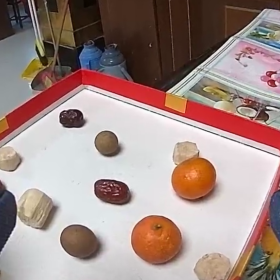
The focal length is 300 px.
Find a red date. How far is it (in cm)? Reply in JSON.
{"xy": [112, 191], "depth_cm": 22.5}
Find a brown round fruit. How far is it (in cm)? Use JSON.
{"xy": [79, 241], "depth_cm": 18.2}
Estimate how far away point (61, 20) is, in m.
2.089
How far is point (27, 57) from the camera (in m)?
2.694
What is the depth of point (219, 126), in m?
0.292
